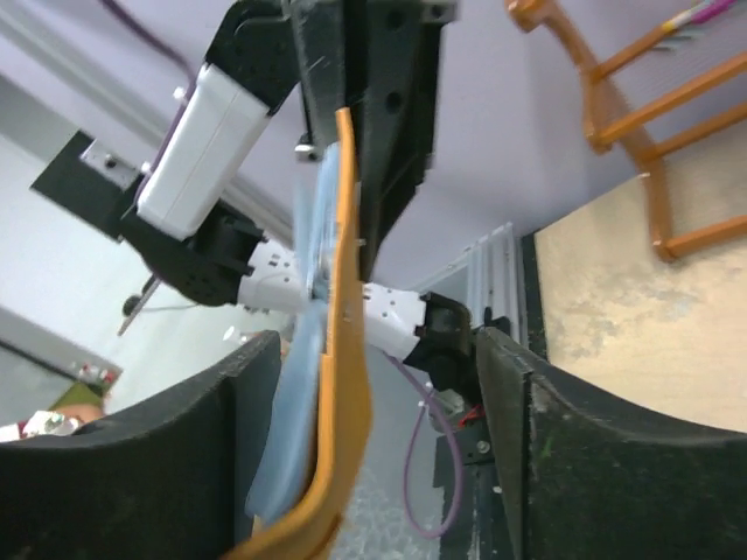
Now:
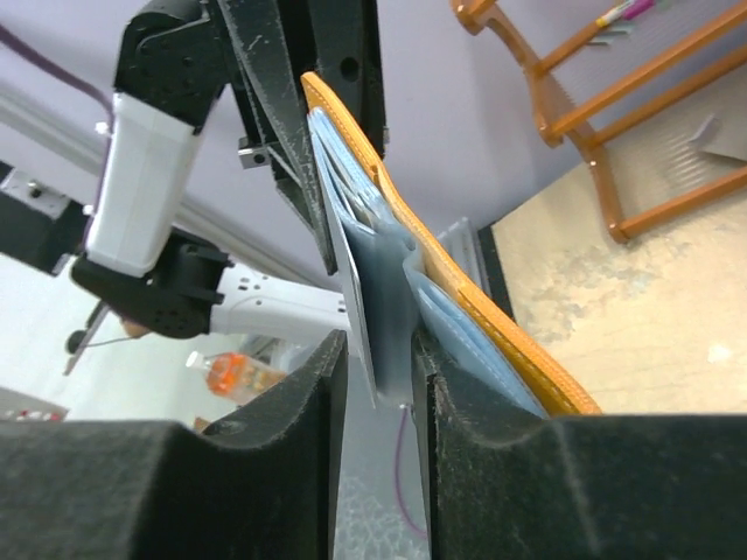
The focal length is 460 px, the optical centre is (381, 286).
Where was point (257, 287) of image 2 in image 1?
[286, 265]
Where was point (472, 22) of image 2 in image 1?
[524, 19]
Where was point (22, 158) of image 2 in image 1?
[101, 128]
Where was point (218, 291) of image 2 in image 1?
[249, 263]
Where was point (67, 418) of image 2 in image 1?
[121, 377]
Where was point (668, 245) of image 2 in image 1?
[717, 269]
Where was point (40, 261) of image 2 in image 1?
[107, 227]
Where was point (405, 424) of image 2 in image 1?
[421, 423]
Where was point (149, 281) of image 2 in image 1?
[189, 245]
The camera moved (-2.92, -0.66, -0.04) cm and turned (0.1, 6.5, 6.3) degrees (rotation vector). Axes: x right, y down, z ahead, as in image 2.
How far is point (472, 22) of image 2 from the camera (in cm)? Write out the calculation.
Same point in image 1: (524, 19)
Lens distortion: small
Corrected for the turn = (524, 19) rotated by (-0.1, -6.5, -6.3) degrees = (440, 16)
Parallax in x = 440 - 472 = -32 px
Pixels from centre = 440 - 381 = 59 px
Depth = (focal length * move right - pixels from centre * move ahead) / parallax = (460 * (-2.92) - 59 * (-0.04)) / (-32) = (-1343.2 - (-2.36)) / (-32) = -1340.84 / (-32) = 41.9 cm
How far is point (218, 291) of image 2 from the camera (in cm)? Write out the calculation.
Same point in image 1: (249, 263)
Lens distortion: small
Corrected for the turn = (249, 263) rotated by (-0.1, -6.5, -6.3) degrees = (189, 281)
Parallax in x = 189 - 218 = -29 px
Pixels from centre = 189 - 381 = -192 px
Depth = (focal length * move right - pixels from centre * move ahead) / parallax = (460 * (-2.92) - (-192) * (-0.04)) / (-29) = (-1343.2 - 7.68) / (-29) = -1350.88 / (-29) = 46.6 cm
